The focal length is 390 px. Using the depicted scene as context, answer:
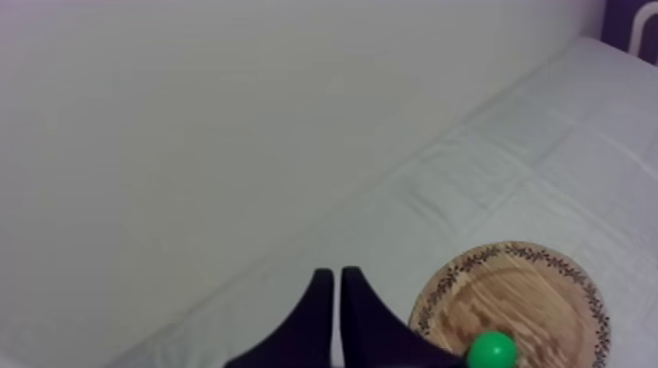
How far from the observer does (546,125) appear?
806mm

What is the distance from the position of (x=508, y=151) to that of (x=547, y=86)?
300 mm

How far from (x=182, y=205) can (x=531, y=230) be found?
2.027 feet

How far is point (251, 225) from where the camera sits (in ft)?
2.296

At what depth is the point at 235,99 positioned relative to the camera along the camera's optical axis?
0.578m

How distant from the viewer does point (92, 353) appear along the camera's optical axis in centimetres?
59.7

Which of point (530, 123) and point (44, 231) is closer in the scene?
point (44, 231)

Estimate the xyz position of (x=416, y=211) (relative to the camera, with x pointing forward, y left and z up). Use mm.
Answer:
(751, -174, -54)

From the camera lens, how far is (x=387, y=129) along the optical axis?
2.547 ft

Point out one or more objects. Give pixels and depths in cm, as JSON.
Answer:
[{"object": "board", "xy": [526, 297], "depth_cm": 54.2}, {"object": "pear", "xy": [490, 351], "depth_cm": 46.3}]

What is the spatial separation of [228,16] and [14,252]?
1.646 feet

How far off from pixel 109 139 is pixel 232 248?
0.310 m

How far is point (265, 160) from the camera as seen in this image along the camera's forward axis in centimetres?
65.6

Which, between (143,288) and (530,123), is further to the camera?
(530,123)

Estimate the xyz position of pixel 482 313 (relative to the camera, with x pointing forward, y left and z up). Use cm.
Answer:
(55.6, -24.5, -20.7)

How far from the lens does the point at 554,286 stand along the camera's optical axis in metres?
0.534

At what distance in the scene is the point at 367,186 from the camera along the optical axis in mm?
820

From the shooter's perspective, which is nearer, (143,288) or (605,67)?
(143,288)
